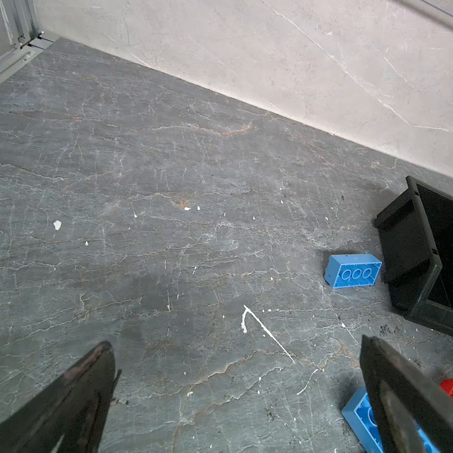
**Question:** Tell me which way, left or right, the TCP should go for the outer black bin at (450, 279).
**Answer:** right

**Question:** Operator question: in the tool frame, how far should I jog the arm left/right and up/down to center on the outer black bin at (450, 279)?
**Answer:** right 0.306 m / down 0.155 m

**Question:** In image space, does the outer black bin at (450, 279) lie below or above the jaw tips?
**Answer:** above

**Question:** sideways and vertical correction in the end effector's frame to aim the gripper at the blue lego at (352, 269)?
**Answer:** right 0.134 m / down 0.102 m

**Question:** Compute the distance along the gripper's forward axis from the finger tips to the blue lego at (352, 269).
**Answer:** roughly 0.180 m

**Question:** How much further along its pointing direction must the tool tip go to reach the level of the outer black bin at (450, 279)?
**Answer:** roughly 0.225 m

